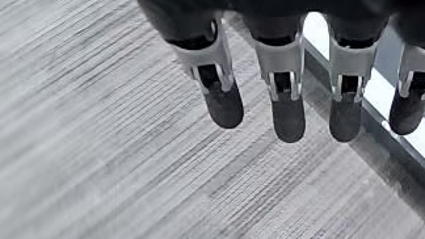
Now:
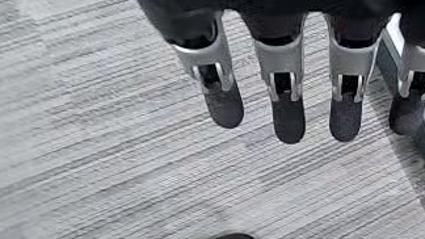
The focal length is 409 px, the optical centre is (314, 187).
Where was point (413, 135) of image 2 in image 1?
[372, 133]
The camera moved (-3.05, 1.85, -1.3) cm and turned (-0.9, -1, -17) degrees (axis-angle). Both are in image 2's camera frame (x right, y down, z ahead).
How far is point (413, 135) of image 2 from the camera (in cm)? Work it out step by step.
Match in image 1: (372, 133)
Lens distortion: small
Without the rotation = (372, 133) rotated by (0.9, 1, 17) degrees = (394, 147)
Parallax in x = 394 - 413 = -19 px
Pixels from centre = 394 - 314 = 80 px
Depth = (focal length · move right - pixels from centre · move ahead) / parallax = (409 · (-3.05) - 80 · (-1.3)) / (-19) = (-1247.45 - (-104)) / (-19) = -1143.45 / (-19) = 60.2 cm
